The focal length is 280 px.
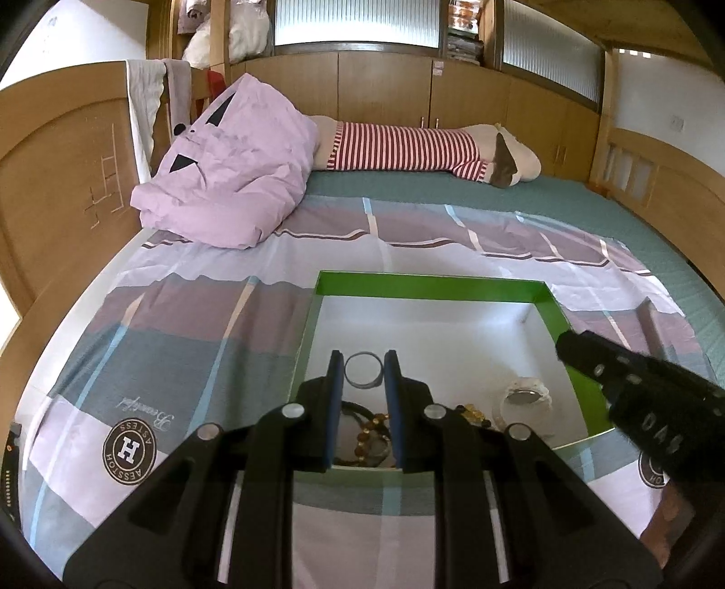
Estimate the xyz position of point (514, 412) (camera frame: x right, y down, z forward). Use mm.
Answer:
(158, 129, 238)

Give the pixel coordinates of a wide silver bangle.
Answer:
[363,373]

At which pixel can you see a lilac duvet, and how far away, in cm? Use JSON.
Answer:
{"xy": [227, 168], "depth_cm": 48.6}

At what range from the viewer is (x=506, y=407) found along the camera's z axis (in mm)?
244

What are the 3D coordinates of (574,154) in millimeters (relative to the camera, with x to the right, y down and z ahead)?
(1161, -731, 1064)

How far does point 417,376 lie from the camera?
0.283 m

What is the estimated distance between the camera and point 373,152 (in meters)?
0.851

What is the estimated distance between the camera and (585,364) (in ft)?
0.341

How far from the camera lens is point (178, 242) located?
0.507 m

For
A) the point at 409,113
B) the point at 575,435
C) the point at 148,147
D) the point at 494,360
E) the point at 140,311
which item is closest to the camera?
the point at 575,435

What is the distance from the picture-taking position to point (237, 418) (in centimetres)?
23.3

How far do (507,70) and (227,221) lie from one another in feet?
4.396

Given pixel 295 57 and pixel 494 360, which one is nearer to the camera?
pixel 494 360

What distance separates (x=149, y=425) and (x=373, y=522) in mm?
246

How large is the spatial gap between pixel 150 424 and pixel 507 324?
1.493 feet

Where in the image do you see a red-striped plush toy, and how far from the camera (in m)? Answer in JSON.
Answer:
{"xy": [408, 147], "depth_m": 0.859}

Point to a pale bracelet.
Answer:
(526, 399)

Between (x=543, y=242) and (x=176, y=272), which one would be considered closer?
(x=176, y=272)

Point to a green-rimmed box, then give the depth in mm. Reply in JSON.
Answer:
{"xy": [431, 283], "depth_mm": 307}

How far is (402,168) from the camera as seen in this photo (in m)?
0.889

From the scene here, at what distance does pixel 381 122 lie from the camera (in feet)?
3.315

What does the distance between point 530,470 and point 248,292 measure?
383mm
